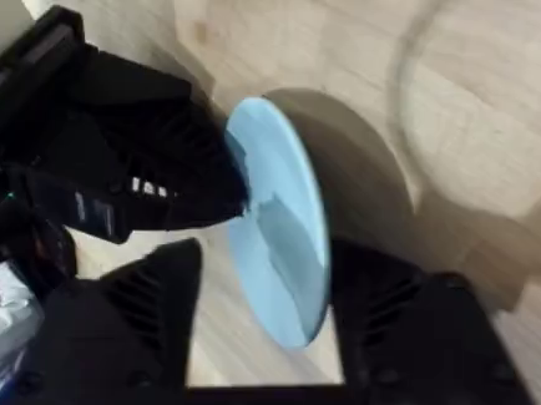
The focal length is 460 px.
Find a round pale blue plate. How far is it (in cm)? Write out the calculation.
Location: (277, 234)
Opposite edges: (253, 97), (298, 347)
Size in pixels = √((298 − 253)² + (347 − 97)²) = 254 px
Real size ≈ 10.7 cm
Depth = focal length × real size / size in pixels = 460 × 10.7 / 254 = 19.4 cm
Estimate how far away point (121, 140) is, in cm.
20.9
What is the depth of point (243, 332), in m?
0.320
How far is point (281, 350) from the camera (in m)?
0.297
